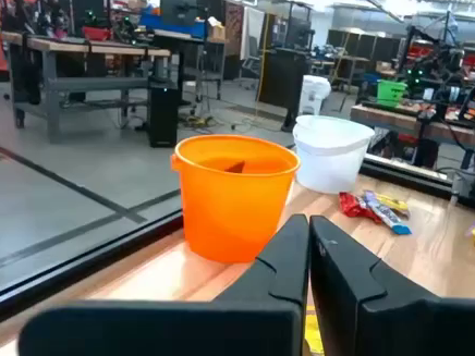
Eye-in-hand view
Say whether the arm needs to shift left or right to align with the round orange plastic bucket at (231, 218). Answer in a sentence.
=> From the hand's current position, the round orange plastic bucket at (231, 218) is to the left.
how far is the round orange plastic bucket at (231, 218) in front of gripper along the direction its pointing
A rough figure will do. Answer in a sentence.
=> In the gripper's forward direction, the gap from the tips to the round orange plastic bucket at (231, 218) measures 0.24 metres.
